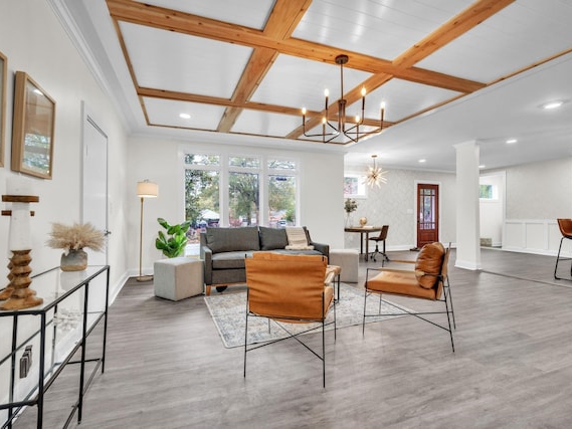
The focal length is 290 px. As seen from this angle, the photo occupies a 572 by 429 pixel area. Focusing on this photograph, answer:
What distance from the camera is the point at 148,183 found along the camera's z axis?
4825 millimetres

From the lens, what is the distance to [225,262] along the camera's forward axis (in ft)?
13.6

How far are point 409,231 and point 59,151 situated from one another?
8.91 m

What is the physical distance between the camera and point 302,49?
2.65 m

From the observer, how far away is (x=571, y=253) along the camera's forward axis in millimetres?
7441

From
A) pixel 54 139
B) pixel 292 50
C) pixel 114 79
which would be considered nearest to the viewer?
pixel 54 139

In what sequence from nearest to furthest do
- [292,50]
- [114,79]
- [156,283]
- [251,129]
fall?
[292,50], [114,79], [156,283], [251,129]

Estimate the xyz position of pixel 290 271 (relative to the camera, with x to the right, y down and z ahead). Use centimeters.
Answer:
(3, 40, 204)

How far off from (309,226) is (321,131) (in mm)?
2216

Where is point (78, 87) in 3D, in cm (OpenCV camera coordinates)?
(-184, -112, 258)

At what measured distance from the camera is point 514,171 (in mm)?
8673

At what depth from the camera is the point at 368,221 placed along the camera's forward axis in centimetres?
861

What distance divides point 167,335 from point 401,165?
25.8 feet

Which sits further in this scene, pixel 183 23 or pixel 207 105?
pixel 207 105

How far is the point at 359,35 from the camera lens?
97.9 inches

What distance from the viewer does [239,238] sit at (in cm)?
483

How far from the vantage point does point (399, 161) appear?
8035 millimetres

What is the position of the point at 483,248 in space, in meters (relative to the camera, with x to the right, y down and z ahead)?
(6.28, 1.08, 9.30)

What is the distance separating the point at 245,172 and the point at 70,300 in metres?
4.24

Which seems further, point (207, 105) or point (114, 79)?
point (207, 105)

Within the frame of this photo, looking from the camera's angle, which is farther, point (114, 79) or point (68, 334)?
point (114, 79)

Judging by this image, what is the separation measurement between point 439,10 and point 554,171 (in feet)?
27.0

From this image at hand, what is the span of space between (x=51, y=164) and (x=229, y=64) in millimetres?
1868
